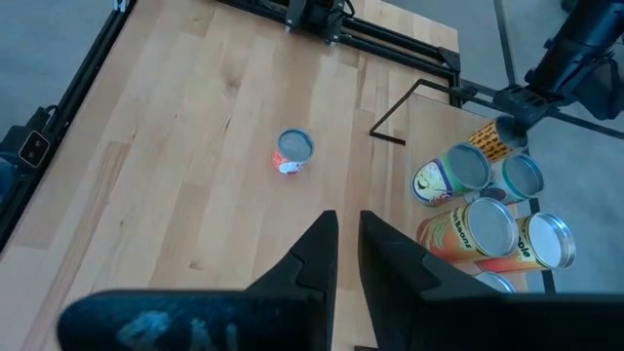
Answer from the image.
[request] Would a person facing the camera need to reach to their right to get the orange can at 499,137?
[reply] no
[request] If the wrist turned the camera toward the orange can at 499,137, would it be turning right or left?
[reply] right
